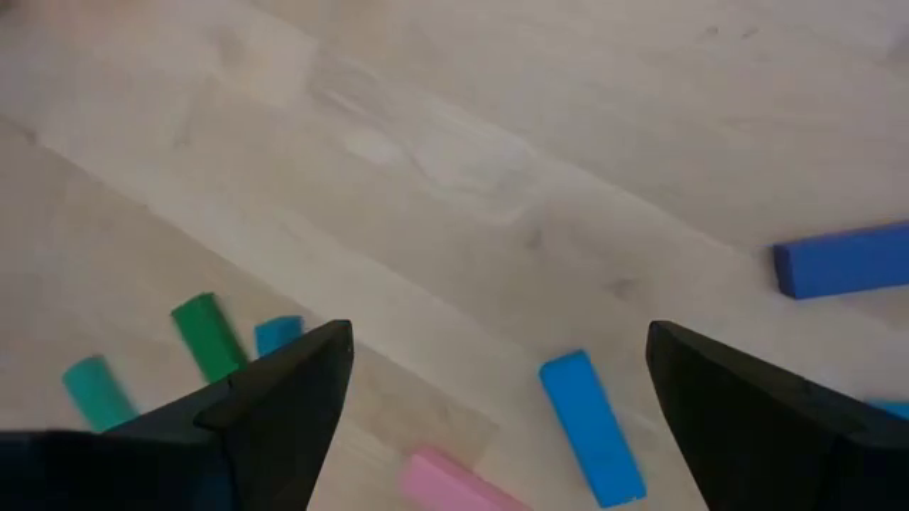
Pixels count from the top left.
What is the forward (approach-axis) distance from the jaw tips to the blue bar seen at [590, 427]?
Around 8.6 centimeters.

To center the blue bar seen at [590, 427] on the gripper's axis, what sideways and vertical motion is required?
Right 5.5 centimeters; down 10.1 centimeters.

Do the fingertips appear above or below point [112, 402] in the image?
Above.

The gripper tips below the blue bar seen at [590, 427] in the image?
No.

